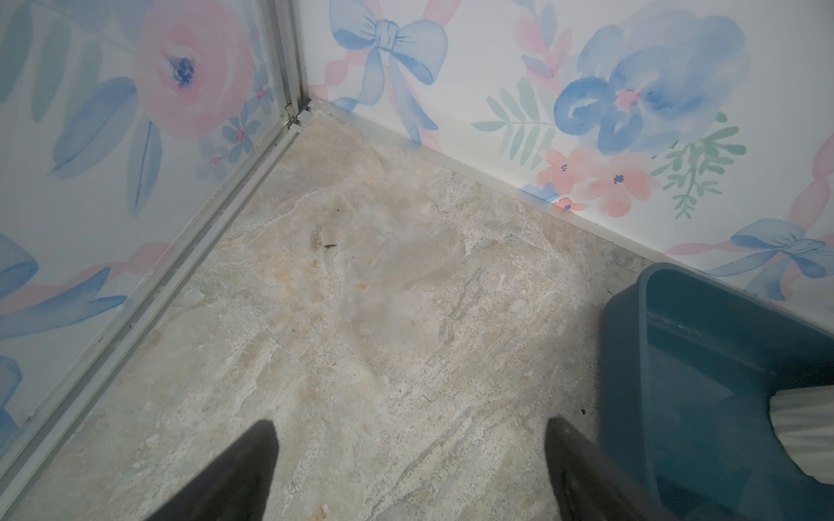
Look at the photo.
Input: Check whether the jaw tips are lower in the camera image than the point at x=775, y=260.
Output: Yep.
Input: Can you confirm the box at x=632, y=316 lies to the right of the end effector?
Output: Yep.
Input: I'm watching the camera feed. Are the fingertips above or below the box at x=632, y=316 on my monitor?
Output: Below.
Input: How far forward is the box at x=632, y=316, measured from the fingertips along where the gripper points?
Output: 7 in.
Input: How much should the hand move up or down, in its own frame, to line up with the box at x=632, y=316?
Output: Down 3 in.
